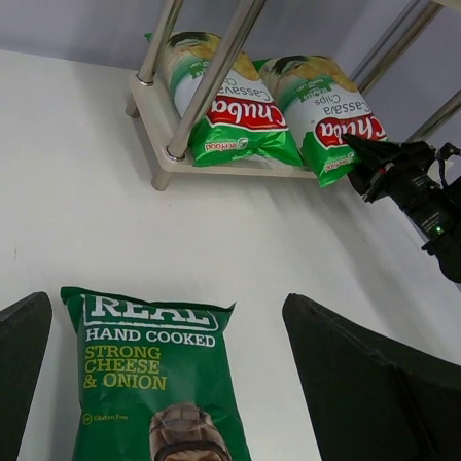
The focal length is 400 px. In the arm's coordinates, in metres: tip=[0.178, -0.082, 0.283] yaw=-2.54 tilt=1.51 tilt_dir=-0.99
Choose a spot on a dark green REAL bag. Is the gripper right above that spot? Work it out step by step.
Dark green REAL bag: pixel (161, 426)
Spot straight below the gripper: (57, 445)
Error right in the picture: about 0.075 m
Error up in the picture: about 0.009 m
Picture right, in the arm's axes = (cos(yaw), sin(yaw)) = (cos(-2.54), sin(-2.54)) = (-0.824, -0.566)
Picture up, in the arm's axes = (-sin(yaw), cos(yaw)) = (0.566, -0.824)
Move = error right * picture right + error up * picture up = 0.075 * (-0.824, -0.566) + 0.009 * (0.566, -0.824) = (-0.057, -0.050) m
Target = tip + move = (0.178, -0.082) + (-0.057, -0.050) = (0.121, -0.132) m
Distance to move = sqrt((-0.057)^2 + (-0.050)^2) = 0.076 m
Lined up (within 0.02 m)? 0.076 >= 0.02, so no
